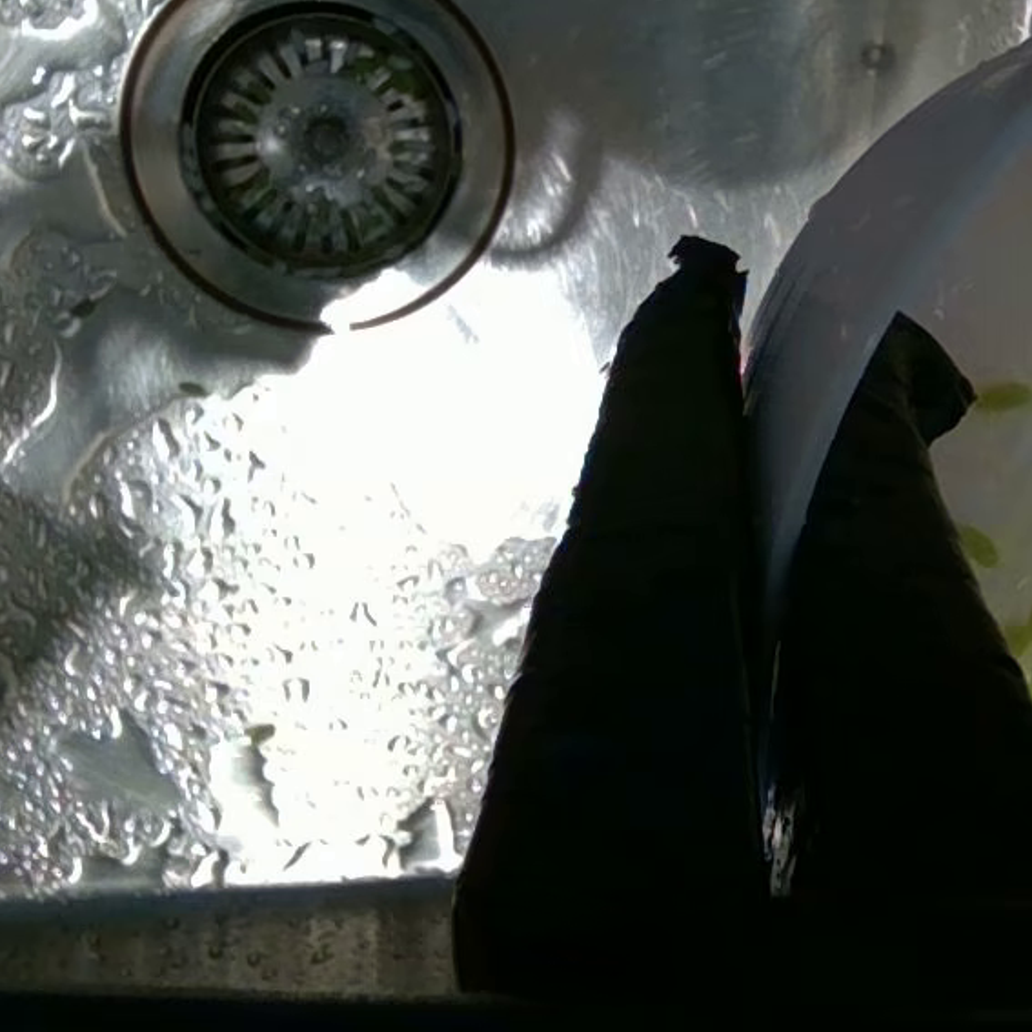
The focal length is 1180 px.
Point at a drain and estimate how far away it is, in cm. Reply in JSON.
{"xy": [313, 99], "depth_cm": 37.8}
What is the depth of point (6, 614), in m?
0.391
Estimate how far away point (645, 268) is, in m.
0.414
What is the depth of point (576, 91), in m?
0.394
